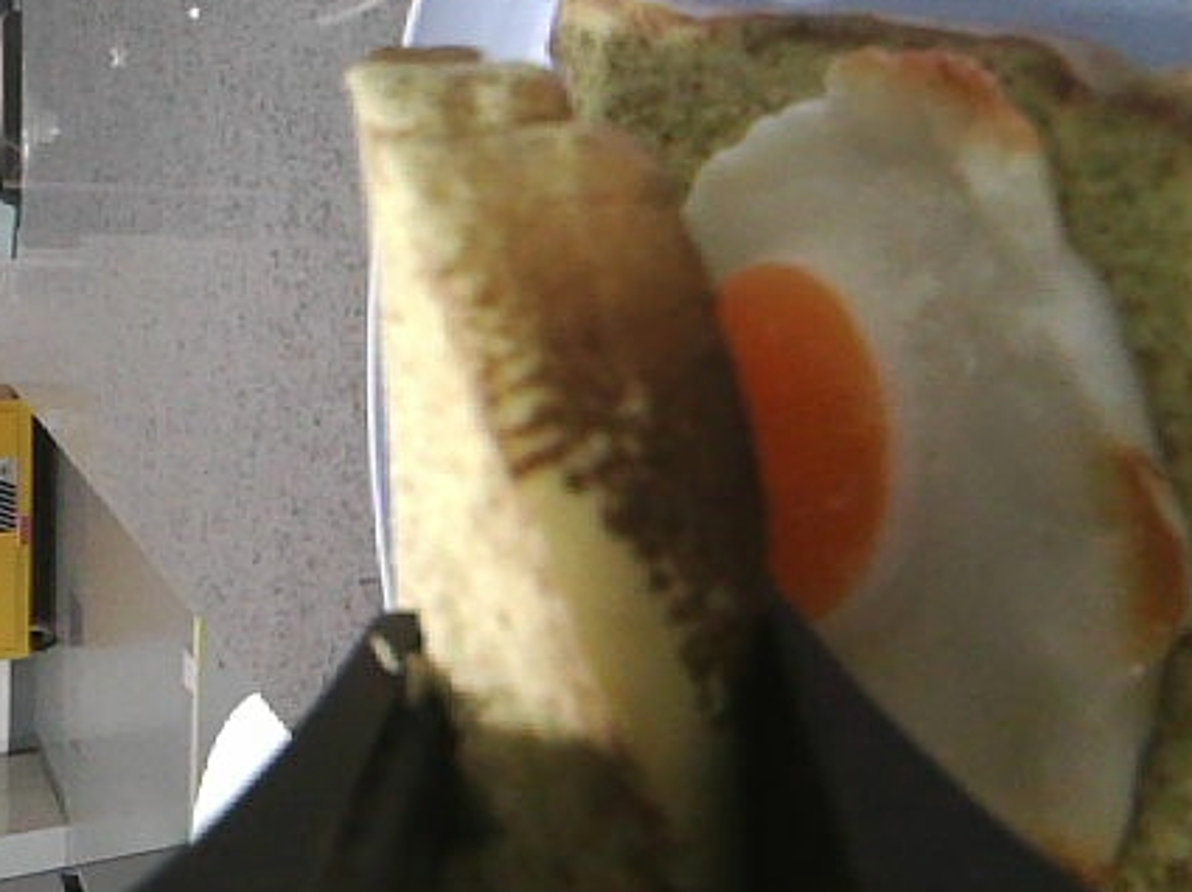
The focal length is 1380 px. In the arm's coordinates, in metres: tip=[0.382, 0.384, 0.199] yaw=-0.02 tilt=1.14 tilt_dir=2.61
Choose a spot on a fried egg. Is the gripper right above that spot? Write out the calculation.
Fried egg: at (932, 450)
Spot straight below the gripper: (905, 675)
Gap right in the picture: about 0.005 m
Gap up in the picture: about 0.021 m
Picture right, in the arm's axes = (cos(yaw), sin(yaw)) = (cos(-0.02), sin(-0.02)) = (1.000, -0.020)
Picture up, in the arm's axes = (-sin(yaw), cos(yaw)) = (0.020, 1.000)
Move = gap right * picture right + gap up * picture up = 0.005 * (1.000, -0.020) + 0.021 * (0.020, 1.000) = (0.005, 0.021) m
Target = tip + move = (0.382, 0.384) + (0.005, 0.021) = (0.387, 0.405) m
Distance to move = sqrt(0.005^2 + 0.021^2) = 0.022 m
Lined up (within 0.02 m)? 0.022 >= 0.02, so no
